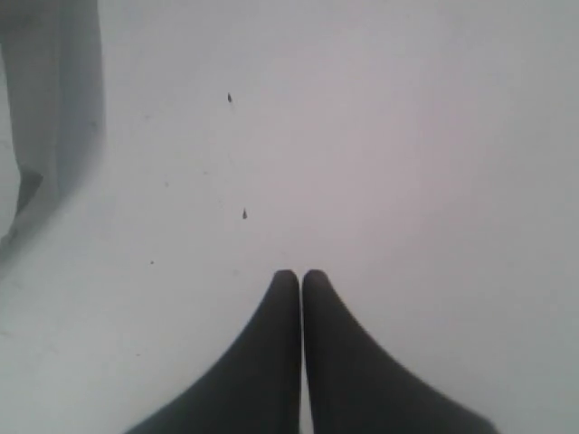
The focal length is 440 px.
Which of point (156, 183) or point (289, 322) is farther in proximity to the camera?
point (156, 183)

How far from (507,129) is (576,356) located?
0.407 ft

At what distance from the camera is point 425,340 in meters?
0.230

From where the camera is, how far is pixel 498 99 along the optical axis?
8.10 inches

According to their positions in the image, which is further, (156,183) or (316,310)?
(156,183)

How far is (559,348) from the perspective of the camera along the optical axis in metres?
0.230

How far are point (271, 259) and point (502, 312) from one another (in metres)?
0.119

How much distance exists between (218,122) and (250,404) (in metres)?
0.162

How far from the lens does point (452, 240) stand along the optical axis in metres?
0.220

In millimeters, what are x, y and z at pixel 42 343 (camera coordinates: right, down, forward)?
(-127, 75, 233)

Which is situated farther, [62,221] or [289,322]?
[62,221]

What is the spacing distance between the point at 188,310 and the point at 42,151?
4.11 inches

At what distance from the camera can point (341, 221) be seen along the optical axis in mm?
219

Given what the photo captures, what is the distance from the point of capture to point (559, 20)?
0.199 meters

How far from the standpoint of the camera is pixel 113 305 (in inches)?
9.01

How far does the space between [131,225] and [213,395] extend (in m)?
0.168

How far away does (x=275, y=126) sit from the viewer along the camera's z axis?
210mm

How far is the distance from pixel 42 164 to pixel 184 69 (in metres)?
0.082

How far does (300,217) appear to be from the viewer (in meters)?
0.219

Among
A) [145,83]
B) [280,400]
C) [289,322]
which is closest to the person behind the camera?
[280,400]

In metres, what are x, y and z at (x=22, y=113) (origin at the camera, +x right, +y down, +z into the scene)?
(-0.124, -0.039, 0.209)

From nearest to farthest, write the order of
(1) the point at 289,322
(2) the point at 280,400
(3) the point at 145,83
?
(2) the point at 280,400, (1) the point at 289,322, (3) the point at 145,83

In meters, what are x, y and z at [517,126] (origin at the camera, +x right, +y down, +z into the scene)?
(0.106, -0.033, 0.208)
